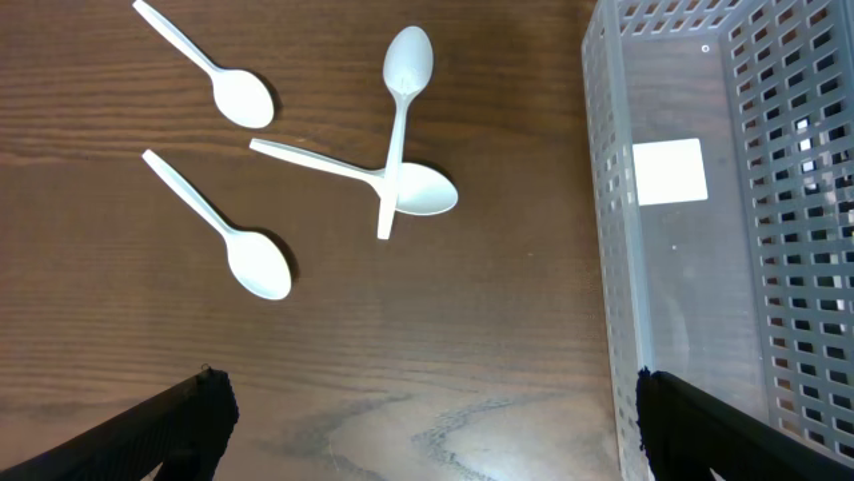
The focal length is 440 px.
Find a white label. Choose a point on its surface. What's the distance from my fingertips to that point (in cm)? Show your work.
Where the fingertips would meet: pixel (425, 394), depth ≈ 9.5 cm
White label: pixel (669, 161), depth ≈ 31.3 cm
Ahead = object depth - fingertip depth = 31.3 - 9.5 = 21.8 cm
Right of the fingertips ≈ 17.5 cm
Down from the fingertips ≈ -9.2 cm
Total distance = √(ahead² + right² + down²) = √(21.8² + 17.5² + (-9.2)²) = 29.4 cm
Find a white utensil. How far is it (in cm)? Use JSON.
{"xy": [256, 259], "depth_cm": 31.9}
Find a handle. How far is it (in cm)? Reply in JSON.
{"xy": [176, 182], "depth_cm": 33.6}
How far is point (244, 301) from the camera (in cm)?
32.7
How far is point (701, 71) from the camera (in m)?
0.32
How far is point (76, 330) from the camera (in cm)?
33.4
